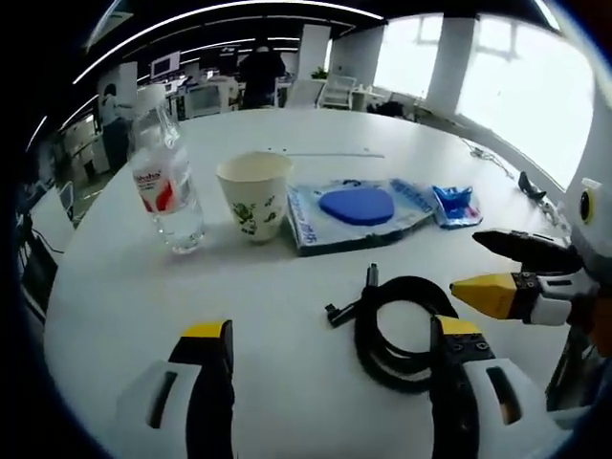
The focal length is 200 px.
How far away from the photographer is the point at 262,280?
0.595 ft

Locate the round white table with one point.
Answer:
[125,287]

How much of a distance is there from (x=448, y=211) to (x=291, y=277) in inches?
11.19

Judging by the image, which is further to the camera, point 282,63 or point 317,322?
point 282,63

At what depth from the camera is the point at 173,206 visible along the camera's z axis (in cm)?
14.5

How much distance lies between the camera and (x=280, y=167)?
19.1 centimetres

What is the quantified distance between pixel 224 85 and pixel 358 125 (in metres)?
1.833

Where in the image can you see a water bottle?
(167, 186)

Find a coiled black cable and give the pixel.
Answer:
[405, 325]

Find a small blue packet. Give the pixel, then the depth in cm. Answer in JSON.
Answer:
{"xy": [456, 204], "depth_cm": 30.7}

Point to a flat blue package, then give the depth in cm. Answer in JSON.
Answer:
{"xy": [354, 210], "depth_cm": 24.9}

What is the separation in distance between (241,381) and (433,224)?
0.309 metres

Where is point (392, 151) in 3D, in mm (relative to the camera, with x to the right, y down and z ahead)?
(179, -221, 482)

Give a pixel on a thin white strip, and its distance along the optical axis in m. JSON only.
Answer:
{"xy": [325, 153], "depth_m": 0.408}

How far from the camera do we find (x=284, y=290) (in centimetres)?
17.7

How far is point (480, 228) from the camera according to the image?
294 mm

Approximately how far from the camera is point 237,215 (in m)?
0.186

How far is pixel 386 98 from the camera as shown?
2.521 meters

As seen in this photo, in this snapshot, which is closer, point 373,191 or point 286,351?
point 286,351

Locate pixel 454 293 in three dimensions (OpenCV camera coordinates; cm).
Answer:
(8.9, 4.0, 11.4)

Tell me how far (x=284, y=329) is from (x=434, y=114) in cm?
281.1

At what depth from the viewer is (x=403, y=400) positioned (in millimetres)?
112
